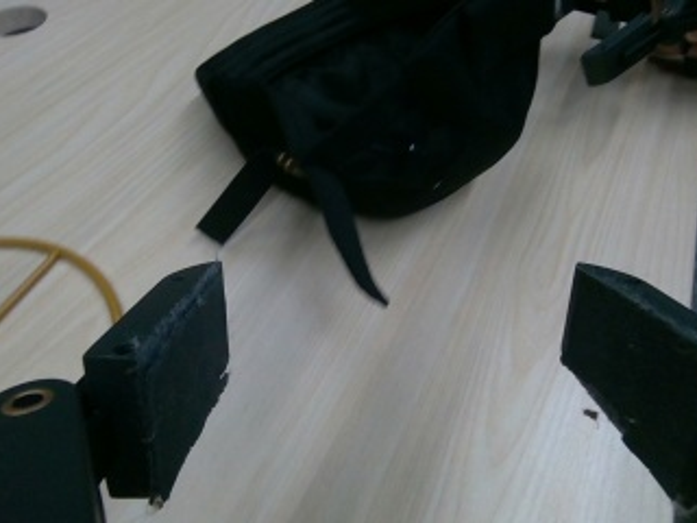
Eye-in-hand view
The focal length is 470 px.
Seen from the camera, the loose strap at (x=345, y=232) lies at a depth of 191 millimetres.
Between the spot at (x=434, y=125) and the spot at (x=123, y=155), the one more in the foreground is the spot at (x=434, y=125).
Of the spot at (x=255, y=103) and the spot at (x=687, y=454), the more distant from the viewpoint is the spot at (x=255, y=103).
The spot at (x=260, y=330) has a depth from the camera of 226 millimetres.
